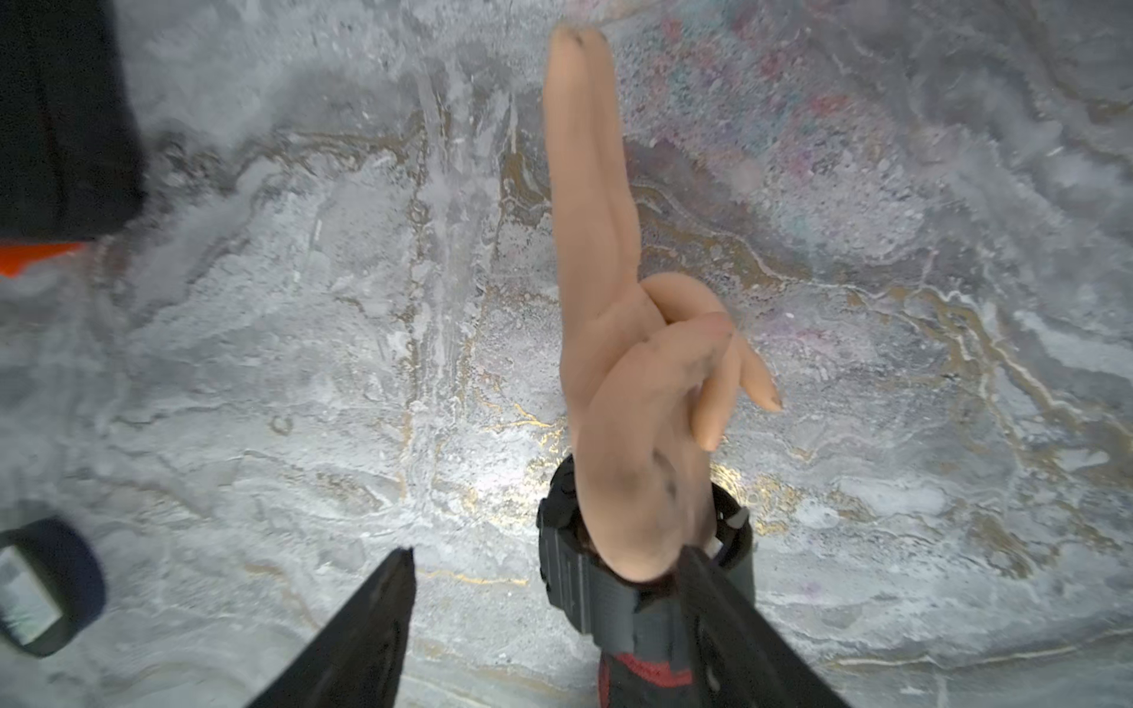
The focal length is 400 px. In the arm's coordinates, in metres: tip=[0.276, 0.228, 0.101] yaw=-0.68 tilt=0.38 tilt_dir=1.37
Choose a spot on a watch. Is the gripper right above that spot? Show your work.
Watch: pixel (627, 613)
Spot straight below the gripper: (587, 435)
Error right in the picture ~ 0.019 m
Error up in the picture ~ -0.023 m
Picture right, in the arm's axes = (cos(yaw), sin(yaw)) = (cos(-0.68), sin(-0.68)) = (0.778, -0.629)
Picture up, in the arm's axes = (-sin(yaw), cos(yaw)) = (0.629, 0.778)
Move = error right * picture right + error up * picture up = 0.019 * (0.778, -0.629) + (-0.023) * (0.629, 0.778) = (0.000, -0.030) m
Target = tip + move = (0.276, 0.228) + (0.000, -0.030) = (0.276, 0.198) m
Distance to move = sqrt(0.000**2 + (-0.030)**2) = 0.030 m
Lined up (within 0.02 m)? 0.030 >= 0.02, so no
